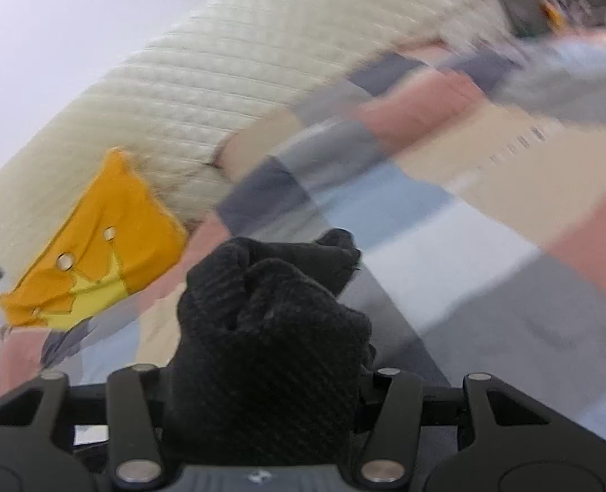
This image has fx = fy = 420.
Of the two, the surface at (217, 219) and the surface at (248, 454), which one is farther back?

The surface at (217, 219).

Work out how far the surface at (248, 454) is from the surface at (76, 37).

About 128.0 cm.

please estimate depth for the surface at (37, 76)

About 98.3 cm.

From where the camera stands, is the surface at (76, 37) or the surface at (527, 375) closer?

The surface at (527, 375).

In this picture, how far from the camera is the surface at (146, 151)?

About 104.5 cm.

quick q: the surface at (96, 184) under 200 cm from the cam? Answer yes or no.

Yes.

